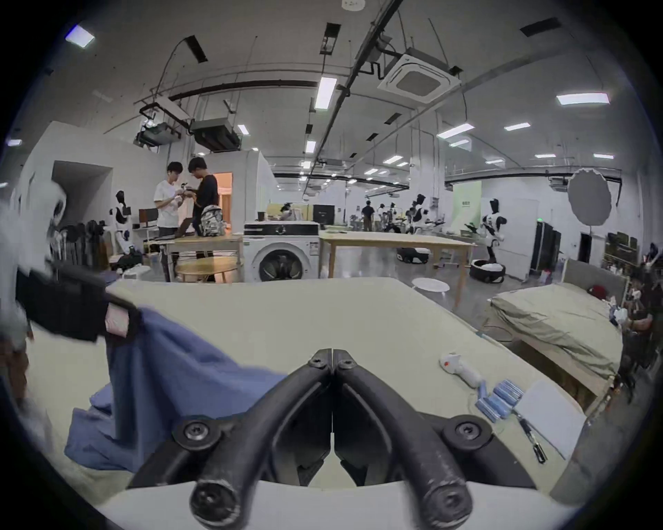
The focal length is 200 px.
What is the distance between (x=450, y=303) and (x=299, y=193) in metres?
7.495

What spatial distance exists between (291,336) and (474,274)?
3785 mm

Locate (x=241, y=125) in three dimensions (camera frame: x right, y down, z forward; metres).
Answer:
(-3.834, -5.921, 6.406)

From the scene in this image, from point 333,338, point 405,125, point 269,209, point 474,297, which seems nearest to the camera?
point 333,338

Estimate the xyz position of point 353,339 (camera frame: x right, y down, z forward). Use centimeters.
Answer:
(6.4, 21.5, 53.9)

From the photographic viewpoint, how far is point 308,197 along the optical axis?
8176 millimetres

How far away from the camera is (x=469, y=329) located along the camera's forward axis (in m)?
0.557

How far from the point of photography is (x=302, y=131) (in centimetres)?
754.6

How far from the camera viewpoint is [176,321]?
0.522 meters

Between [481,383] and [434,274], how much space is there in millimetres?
3577

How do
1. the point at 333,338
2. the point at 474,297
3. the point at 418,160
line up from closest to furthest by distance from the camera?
the point at 333,338 < the point at 474,297 < the point at 418,160

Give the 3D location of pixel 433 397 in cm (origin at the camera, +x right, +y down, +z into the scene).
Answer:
(21.3, 27.7, 31.2)

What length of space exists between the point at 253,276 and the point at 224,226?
22.04 inches

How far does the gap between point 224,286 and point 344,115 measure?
27.197ft

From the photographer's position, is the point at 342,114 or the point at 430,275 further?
the point at 342,114

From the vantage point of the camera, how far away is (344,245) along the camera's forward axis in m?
1.556

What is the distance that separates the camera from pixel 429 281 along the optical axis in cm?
151.1

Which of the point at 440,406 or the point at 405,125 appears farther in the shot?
the point at 405,125

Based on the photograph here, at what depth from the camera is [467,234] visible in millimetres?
3897

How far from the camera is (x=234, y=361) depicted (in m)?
0.403

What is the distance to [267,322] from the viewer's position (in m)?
0.608

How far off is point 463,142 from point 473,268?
6.827 metres
